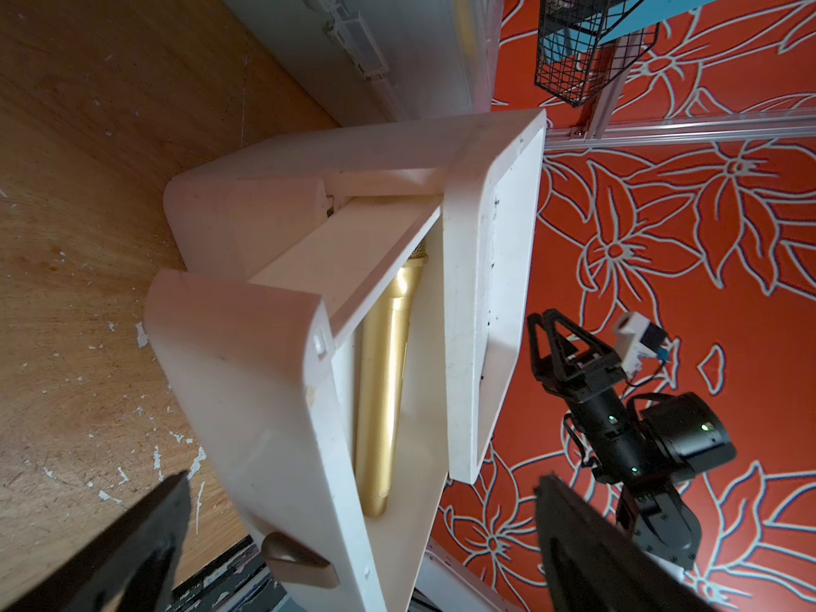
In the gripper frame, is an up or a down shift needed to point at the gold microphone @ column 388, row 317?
down
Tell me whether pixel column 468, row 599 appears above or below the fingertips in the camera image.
below
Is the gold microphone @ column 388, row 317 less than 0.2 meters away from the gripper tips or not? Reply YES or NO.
YES
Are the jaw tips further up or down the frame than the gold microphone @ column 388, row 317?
down
